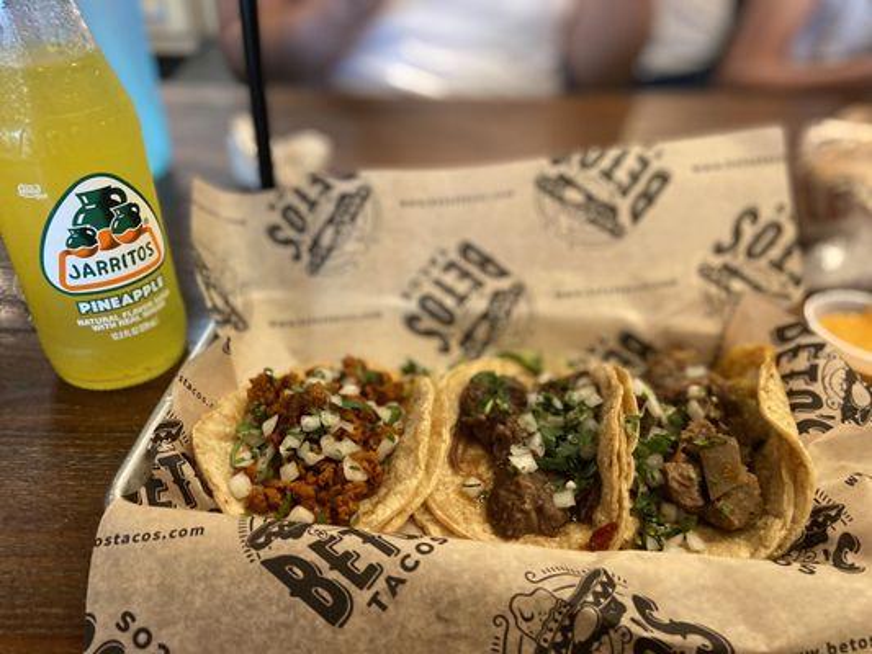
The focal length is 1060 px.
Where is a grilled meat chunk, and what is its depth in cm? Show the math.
Location: (524, 506)
Endpoints: (491, 492), (566, 522)
Apparent size = sqrt((566 - 491)^2 + (522 - 492)^2) = 81 px
Real size ≈ 3.4 cm
Distance from the camera = focal length * real size / apparent size = 1060 * 3.4 / 81 = 44.5 cm
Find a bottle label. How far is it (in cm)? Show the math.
Location: (100, 237)
Endpoints: (44, 275), (148, 203)
Apparent size = sqrt((148 - 44)^2 + (275 - 203)^2) = 126 px
Real size ≈ 5.1 cm
Distance from the camera = focal length * real size / apparent size = 1060 * 5.1 / 126 = 42.9 cm
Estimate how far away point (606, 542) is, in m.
0.426
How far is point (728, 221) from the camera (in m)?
0.566
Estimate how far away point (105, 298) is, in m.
0.439
